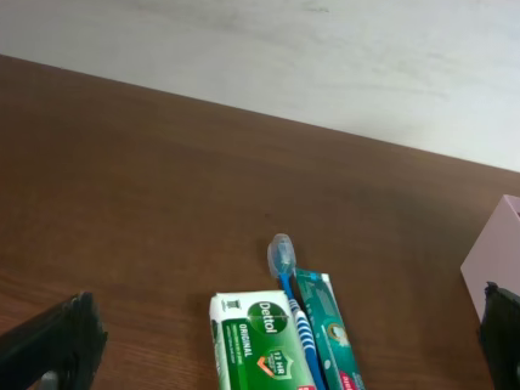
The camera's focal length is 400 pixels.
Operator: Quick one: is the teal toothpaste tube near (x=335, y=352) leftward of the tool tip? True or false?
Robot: False.
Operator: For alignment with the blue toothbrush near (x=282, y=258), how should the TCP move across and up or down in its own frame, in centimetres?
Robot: 1.0 centimetres to the left, then 13.8 centimetres down.
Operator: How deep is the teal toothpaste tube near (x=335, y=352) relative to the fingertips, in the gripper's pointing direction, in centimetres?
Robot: 11.3 centimetres.
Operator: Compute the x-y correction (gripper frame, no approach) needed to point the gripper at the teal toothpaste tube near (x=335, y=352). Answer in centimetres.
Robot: 2.8 centimetres to the right, then 15.3 centimetres down.
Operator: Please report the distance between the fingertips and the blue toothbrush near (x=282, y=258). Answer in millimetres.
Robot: 238 millimetres.
